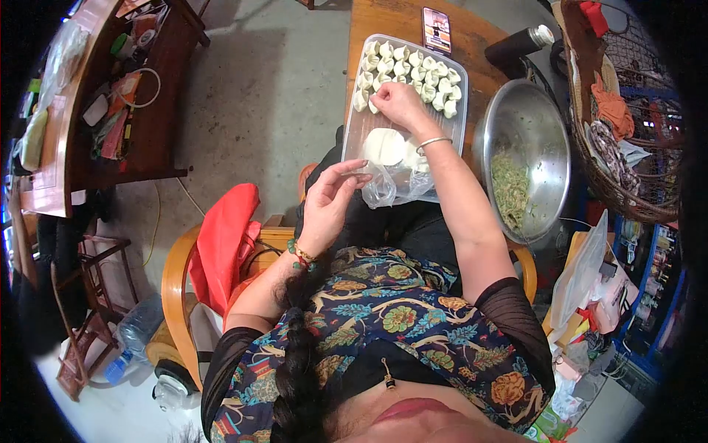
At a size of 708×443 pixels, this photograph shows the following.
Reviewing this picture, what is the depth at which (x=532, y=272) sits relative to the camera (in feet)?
1.90

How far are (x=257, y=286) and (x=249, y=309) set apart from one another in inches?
1.75

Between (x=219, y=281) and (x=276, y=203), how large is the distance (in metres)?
0.52

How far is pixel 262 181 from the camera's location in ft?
3.02

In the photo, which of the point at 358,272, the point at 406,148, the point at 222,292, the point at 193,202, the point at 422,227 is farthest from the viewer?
the point at 193,202

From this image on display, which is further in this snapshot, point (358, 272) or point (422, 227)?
point (422, 227)

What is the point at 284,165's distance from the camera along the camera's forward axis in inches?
35.91

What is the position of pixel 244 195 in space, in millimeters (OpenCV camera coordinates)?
(-303, -63, 593)

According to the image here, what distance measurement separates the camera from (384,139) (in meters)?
0.42

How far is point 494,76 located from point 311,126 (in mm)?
730

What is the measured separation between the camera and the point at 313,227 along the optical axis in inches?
11.84

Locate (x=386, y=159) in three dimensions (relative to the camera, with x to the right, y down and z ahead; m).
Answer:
(0.066, -0.114, 0.428)

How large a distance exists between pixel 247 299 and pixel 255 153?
2.359 ft

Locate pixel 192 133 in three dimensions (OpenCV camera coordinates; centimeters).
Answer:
(-72.9, -38.7, 80.2)

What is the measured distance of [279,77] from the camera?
832 mm

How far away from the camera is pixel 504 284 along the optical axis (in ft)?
0.80

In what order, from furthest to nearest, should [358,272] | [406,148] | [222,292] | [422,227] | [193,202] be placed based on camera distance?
[193,202] → [422,227] → [222,292] → [406,148] → [358,272]

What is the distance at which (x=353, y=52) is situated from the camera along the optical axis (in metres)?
0.39

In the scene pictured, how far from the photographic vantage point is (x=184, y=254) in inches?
17.44

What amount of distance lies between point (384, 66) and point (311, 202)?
32.6cm

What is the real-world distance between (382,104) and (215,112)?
0.84 meters

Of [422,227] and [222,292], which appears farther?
[422,227]
